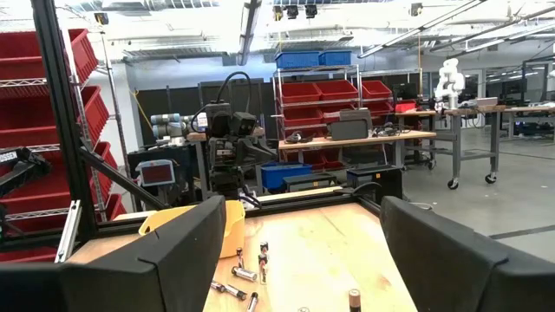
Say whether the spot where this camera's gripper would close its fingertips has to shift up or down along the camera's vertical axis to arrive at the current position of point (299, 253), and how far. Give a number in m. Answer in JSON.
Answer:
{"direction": "down", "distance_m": 0.173}

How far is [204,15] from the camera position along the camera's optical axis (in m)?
4.087

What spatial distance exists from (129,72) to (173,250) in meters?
5.695

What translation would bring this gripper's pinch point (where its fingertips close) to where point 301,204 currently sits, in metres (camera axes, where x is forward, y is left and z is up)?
(0.695, -0.053, -0.115)

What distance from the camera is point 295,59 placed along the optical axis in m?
3.579

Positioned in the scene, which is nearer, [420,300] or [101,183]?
[420,300]

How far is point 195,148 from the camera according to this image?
2.729 meters

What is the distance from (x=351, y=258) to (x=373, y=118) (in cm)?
349.1

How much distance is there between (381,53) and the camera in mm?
5175

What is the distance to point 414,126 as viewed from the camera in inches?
150.53

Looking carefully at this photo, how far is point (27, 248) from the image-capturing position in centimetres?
70.6

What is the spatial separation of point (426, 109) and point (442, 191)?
43.15 inches

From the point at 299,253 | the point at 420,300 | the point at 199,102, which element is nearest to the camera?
the point at 420,300

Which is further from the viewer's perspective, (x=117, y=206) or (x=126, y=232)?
(x=117, y=206)

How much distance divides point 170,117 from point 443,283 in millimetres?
2991

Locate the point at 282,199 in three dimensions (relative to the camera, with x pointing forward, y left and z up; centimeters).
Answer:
(84.2, -0.9, -12.6)

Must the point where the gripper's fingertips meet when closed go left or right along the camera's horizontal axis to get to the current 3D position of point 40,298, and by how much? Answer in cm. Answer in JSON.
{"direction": "left", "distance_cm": 4.1}

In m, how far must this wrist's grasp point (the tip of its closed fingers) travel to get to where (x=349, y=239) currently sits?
0.538

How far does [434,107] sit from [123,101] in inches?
186.43

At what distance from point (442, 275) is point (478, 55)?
6.791 meters

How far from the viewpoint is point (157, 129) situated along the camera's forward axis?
2.801 m

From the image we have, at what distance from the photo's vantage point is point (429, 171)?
4.431 m

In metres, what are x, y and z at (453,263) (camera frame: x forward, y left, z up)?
(0.068, -0.043, -0.026)

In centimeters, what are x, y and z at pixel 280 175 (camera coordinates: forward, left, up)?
(287.2, -1.3, -18.4)

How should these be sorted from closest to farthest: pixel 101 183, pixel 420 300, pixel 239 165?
1. pixel 420 300
2. pixel 239 165
3. pixel 101 183

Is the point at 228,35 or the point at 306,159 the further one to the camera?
the point at 228,35

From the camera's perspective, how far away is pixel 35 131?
1433 mm
